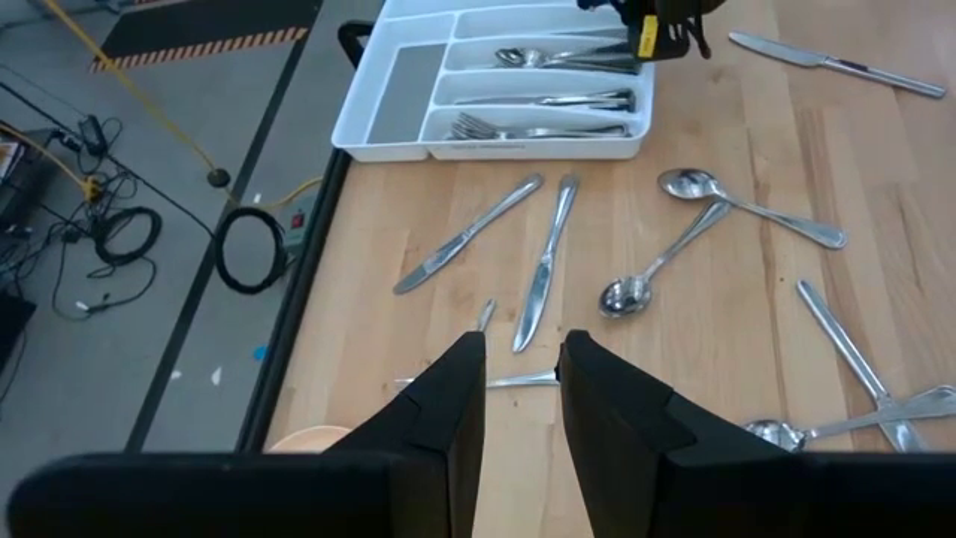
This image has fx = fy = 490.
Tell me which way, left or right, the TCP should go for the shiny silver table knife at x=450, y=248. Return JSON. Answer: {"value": "left"}
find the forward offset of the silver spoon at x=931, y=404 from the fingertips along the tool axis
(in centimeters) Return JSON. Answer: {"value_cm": 21.5}
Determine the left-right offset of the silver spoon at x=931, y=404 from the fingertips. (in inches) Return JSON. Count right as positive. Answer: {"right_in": 13.1}
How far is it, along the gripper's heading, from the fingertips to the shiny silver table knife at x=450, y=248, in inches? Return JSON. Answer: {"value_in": 16.9}
